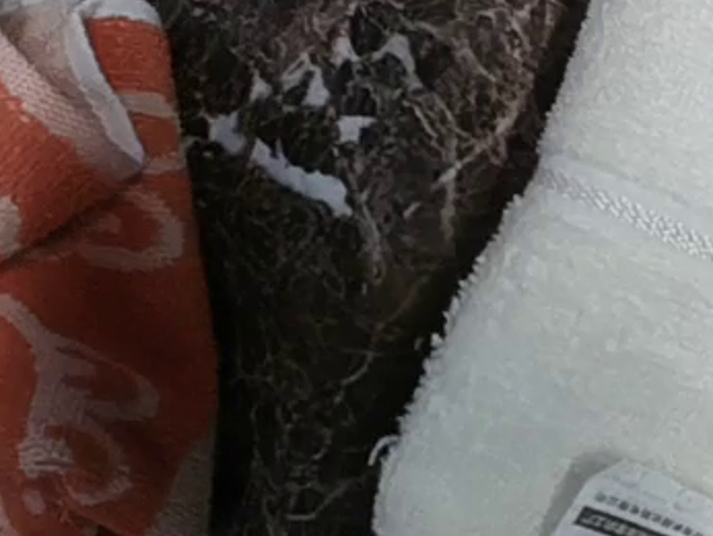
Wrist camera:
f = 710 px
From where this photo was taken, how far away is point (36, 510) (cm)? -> 14 centimeters.
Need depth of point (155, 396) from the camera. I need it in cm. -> 13 centimeters.
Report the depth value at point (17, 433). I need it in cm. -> 11 centimeters.
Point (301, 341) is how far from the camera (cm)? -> 14 centimeters.
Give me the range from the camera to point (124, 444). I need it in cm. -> 12 centimeters.
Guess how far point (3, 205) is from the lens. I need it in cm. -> 11 centimeters.
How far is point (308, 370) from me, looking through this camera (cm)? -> 14 centimeters.
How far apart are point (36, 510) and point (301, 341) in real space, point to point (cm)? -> 7 centimeters.
